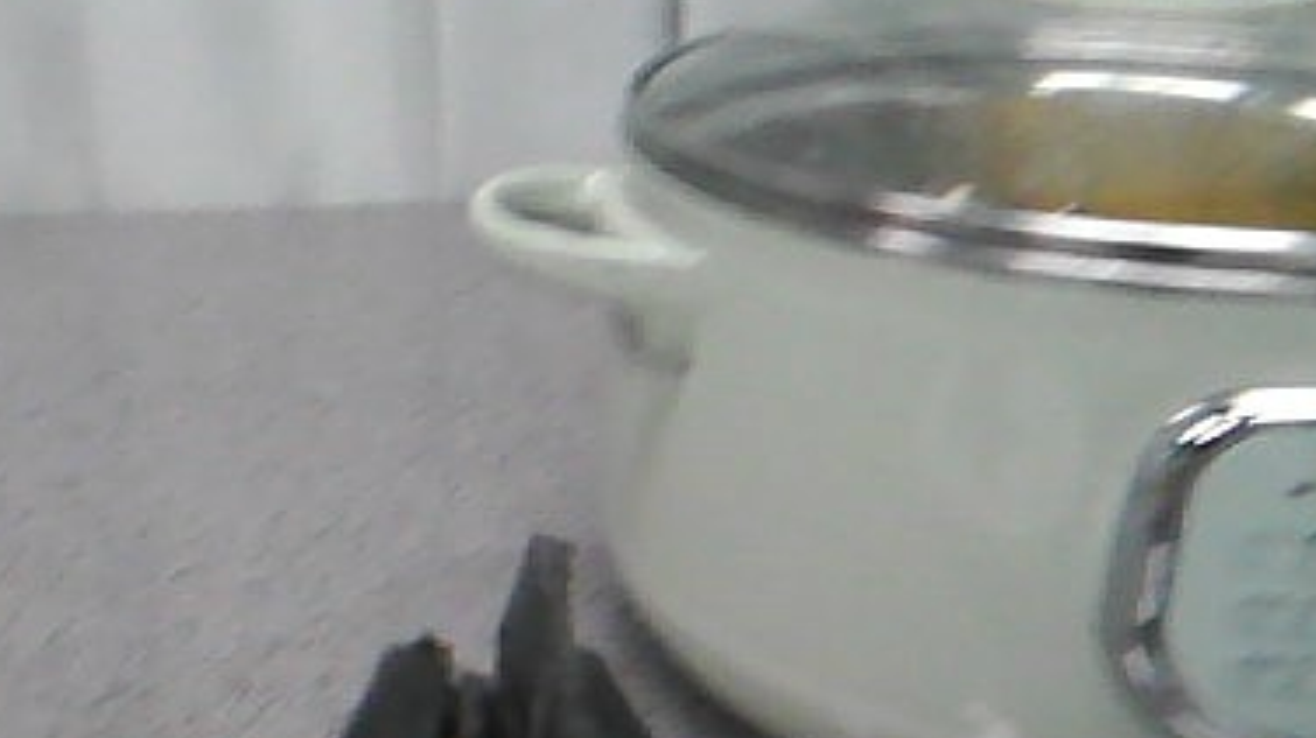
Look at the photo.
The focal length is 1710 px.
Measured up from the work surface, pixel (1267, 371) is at 5 inches.
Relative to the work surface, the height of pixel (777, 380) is 4 inches.
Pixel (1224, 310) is 5 inches above the work surface.
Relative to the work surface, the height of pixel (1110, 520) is 4 inches.
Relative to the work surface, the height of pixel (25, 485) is 0 inches.
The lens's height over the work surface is 9 inches.
